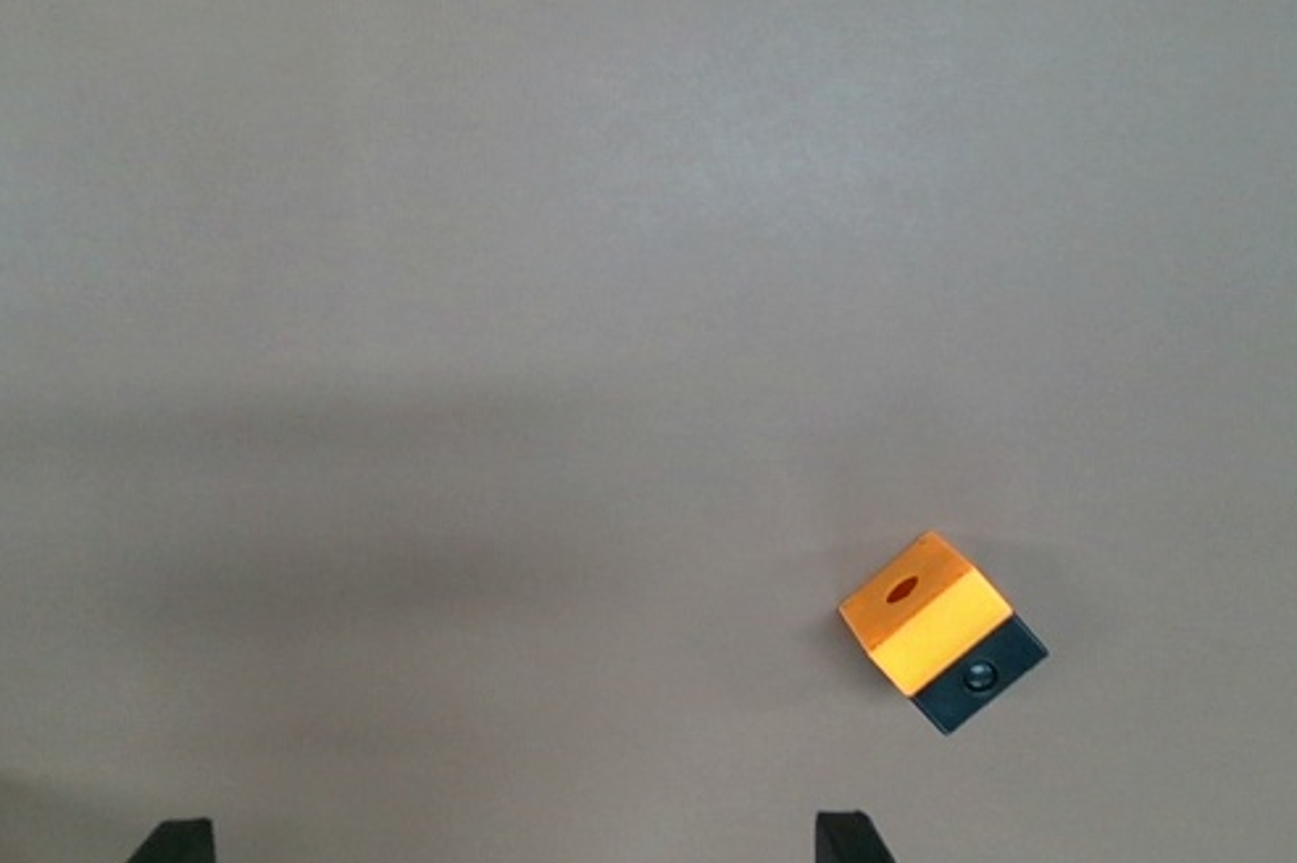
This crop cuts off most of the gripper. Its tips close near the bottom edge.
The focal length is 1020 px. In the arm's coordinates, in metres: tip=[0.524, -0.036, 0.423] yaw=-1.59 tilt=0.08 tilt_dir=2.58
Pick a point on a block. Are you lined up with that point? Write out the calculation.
Block: pixel (932, 622)
Spot straight below the gripper: (591, 425)
Gap right in the picture ≈ 0.178 m
Gap up in the picture ≈ -0.094 m
Picture right, in the arm's axes = (cos(yaw), sin(yaw)) = (cos(-1.59), sin(-1.59)) = (-0.019, -1.000)
Picture up, in the arm's axes = (-sin(yaw), cos(yaw)) = (1.000, -0.019)
Move = gap right * picture right + gap up * picture up = 0.178 * (-0.019, -1.000) + (-0.094) * (1.000, -0.019) = (-0.097, -0.176) m
Goal = tip + move = (0.524, -0.036) + (-0.097, -0.176) = (0.427, -0.212) m
Length of the move = sqrt((-0.097)^2 + (-0.176)^2) = 0.201 m
Lined up (within 0.02 m)? 0.201 >= 0.02, so no
